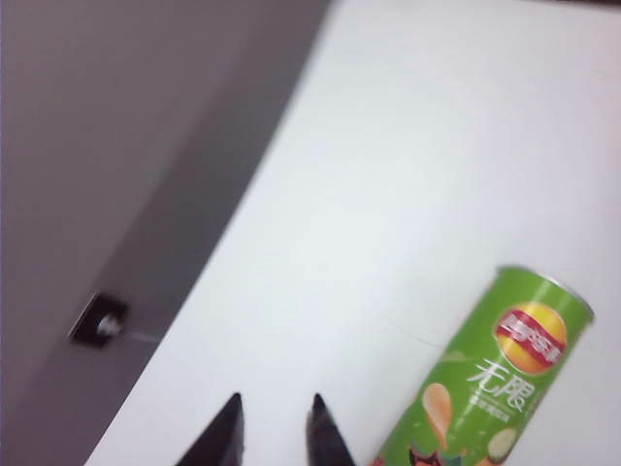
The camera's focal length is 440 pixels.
Tell me the distance from the viewpoint to the spot at (178,357). Give it in m.

roughly 0.392 meters

Judging by depth only, is the spot at (534,445) nearer to the viewer than the spot at (35,240)? (yes/no)

yes

If I'm looking through this camera, how far away is the spot at (319,323)? Give it in m.

roughly 0.375 meters

I'd like the distance from the camera to the spot at (222,309). Give it in m.

roughly 0.402 meters

I need to know which of the spot at (423,255) and the spot at (358,35) is farther from the camera.

the spot at (358,35)

